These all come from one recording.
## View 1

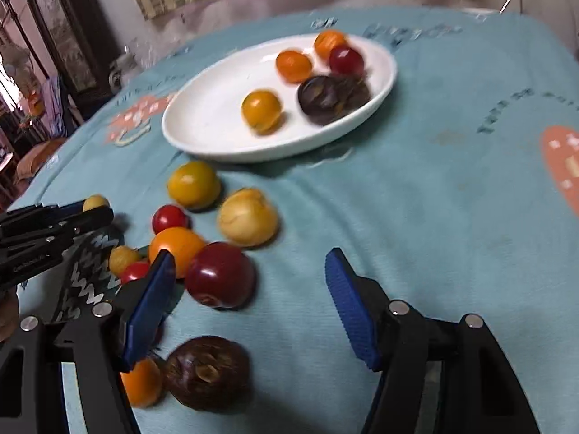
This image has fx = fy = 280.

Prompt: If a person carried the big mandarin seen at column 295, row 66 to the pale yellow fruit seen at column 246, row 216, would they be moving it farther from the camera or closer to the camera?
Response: closer

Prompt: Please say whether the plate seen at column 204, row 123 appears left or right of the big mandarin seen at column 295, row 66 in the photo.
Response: left

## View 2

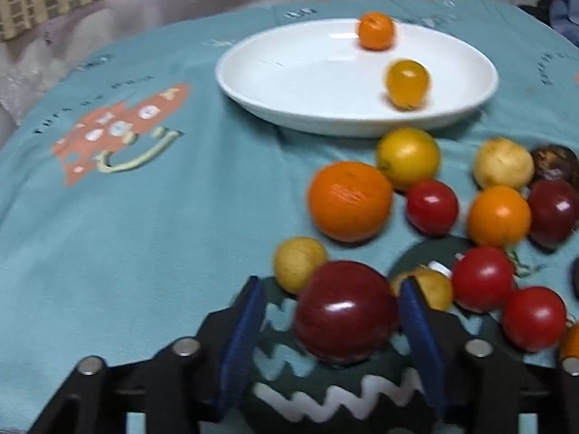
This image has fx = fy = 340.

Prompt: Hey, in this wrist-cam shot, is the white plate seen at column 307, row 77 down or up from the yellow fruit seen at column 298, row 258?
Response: up

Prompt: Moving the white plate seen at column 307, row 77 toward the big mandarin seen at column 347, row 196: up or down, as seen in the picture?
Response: down

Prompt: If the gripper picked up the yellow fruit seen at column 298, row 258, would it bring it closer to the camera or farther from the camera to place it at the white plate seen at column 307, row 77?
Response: farther

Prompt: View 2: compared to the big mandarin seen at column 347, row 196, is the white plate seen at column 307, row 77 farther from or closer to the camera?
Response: farther

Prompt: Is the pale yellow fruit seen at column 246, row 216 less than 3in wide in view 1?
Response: yes

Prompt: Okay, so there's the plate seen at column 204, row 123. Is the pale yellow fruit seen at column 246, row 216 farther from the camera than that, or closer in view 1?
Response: closer

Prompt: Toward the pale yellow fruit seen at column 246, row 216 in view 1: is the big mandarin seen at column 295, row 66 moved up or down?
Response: down

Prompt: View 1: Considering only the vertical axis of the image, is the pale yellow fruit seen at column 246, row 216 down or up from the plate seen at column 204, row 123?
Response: down

